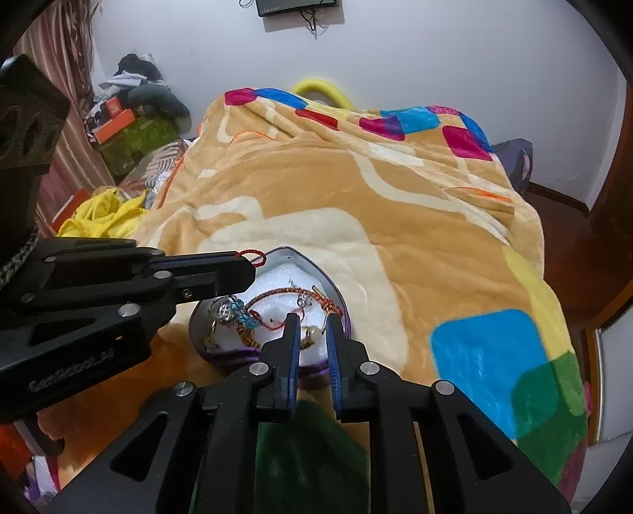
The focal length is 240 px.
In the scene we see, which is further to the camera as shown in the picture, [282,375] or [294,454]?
[294,454]

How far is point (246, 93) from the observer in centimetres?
50.9

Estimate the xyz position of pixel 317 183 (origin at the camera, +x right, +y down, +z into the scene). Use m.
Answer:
(0.010, -0.082, 0.249)

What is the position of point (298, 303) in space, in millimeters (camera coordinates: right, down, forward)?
(-7, 28, 165)

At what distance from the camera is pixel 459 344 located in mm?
139

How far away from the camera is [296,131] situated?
45.8 cm

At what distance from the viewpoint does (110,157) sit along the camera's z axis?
116.8 centimetres

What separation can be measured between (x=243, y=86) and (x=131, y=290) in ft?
5.02

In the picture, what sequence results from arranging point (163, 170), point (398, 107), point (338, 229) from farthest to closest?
point (398, 107)
point (163, 170)
point (338, 229)

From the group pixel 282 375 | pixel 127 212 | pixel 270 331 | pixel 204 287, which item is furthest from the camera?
pixel 127 212

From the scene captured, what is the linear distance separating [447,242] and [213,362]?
21.2 cm

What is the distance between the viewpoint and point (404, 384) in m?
0.07

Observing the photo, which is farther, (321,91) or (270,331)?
(321,91)

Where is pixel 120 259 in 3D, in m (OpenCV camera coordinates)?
(-0.091, -0.001, 0.094)

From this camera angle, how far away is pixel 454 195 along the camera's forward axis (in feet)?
0.99

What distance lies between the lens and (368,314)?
0.17 metres

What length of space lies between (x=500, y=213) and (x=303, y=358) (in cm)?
35.6

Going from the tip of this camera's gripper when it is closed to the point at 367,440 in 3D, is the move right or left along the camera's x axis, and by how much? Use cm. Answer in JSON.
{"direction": "right", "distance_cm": 3.1}

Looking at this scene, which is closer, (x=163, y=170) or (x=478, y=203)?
(x=478, y=203)

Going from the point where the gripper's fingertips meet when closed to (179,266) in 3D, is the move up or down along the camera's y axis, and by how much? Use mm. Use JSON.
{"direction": "up", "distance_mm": 34}

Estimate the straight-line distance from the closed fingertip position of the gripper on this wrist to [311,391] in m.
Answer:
0.04

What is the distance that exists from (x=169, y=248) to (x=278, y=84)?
1.31 m

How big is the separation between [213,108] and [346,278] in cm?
63.1

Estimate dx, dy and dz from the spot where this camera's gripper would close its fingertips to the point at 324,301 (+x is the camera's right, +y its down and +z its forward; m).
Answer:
(0.010, -0.010, 0.030)

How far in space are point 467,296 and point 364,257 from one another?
93 mm

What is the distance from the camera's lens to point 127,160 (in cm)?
117.9

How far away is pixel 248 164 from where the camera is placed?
287 millimetres
